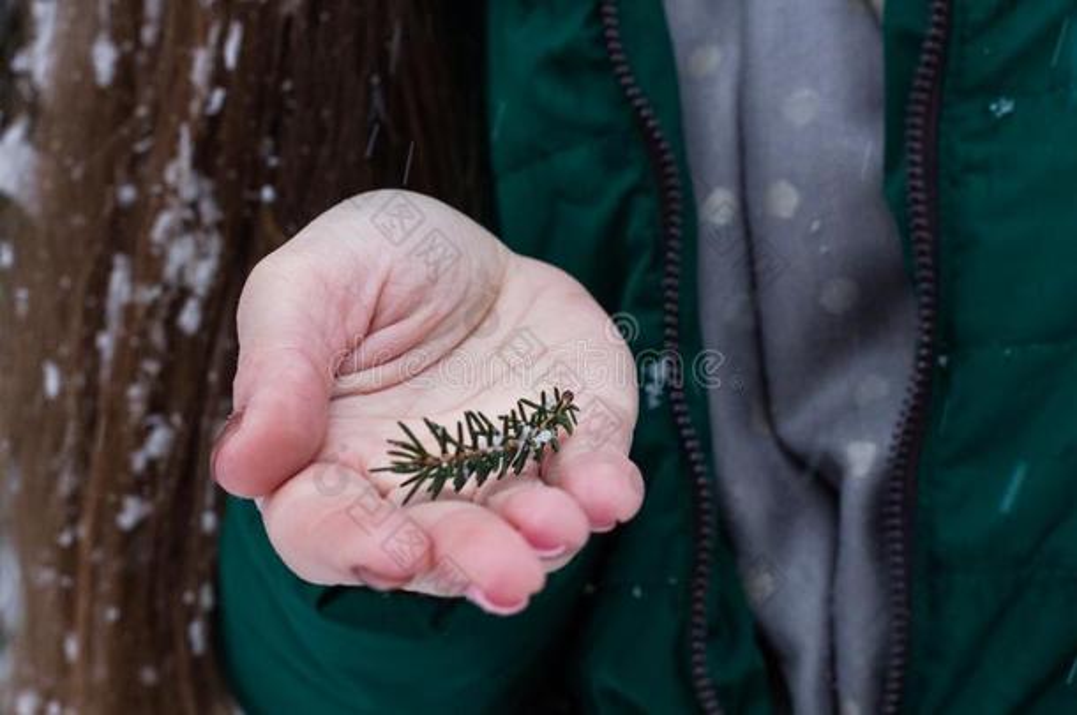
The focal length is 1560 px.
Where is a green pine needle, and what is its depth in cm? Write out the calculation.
Location: (481, 445)
Opposite edges: (371, 470), (578, 412)
Span in pixels = √((578 - 371)² + (470 - 412)²) = 215 px
Real span ≈ 4.5 cm
Depth = focal length · real span / span in pixels = 1560 · 4.5 / 215 = 32.7 cm
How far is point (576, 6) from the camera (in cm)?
48.4
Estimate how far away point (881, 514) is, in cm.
49.0
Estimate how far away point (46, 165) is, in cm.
46.0
